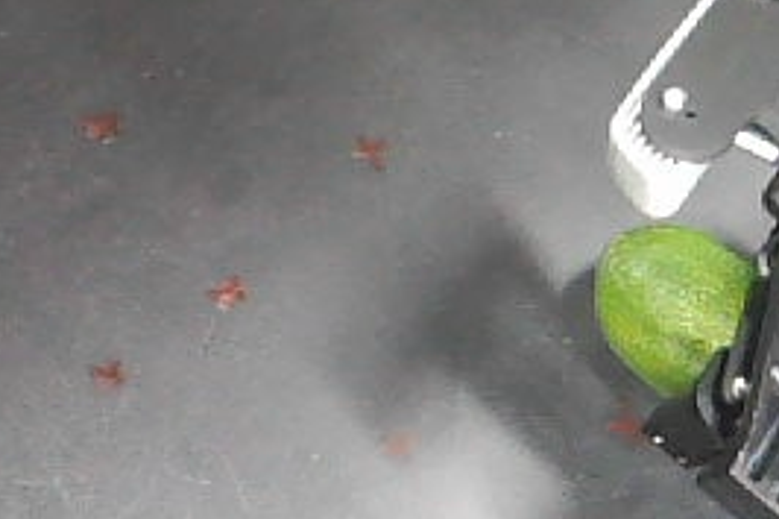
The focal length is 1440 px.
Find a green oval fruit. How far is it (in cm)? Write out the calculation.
Pixel: (675, 285)
Edge pixels: (619, 356), (715, 238)
Size in the image = sqrt((715 - 619)^2 + (356 - 238)^2) = 152 px
Real size ≈ 5.0 cm
Distance = focal length * real size / size in the image = 1440 * 5.0 / 152 = 47.4 cm
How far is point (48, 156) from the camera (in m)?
0.509
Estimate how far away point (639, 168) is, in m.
0.342
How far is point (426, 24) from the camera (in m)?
0.541
